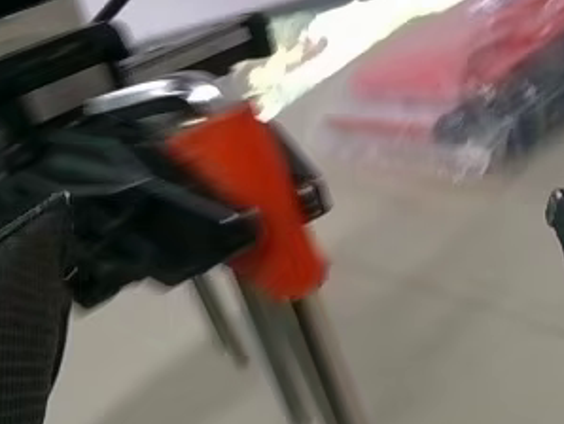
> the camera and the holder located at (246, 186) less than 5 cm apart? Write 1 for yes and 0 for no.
0
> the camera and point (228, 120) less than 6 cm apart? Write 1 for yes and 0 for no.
0
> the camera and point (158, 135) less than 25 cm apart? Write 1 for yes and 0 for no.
1
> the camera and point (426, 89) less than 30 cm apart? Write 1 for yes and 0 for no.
0
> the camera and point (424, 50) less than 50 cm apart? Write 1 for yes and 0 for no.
0
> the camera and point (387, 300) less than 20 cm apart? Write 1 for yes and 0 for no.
0
